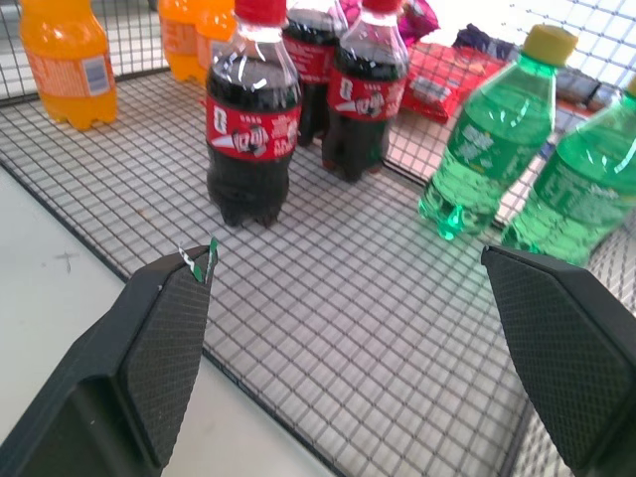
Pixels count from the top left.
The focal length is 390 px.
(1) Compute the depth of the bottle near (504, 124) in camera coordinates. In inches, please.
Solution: 10.5 inches
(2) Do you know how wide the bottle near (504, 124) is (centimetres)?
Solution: 6.0 centimetres
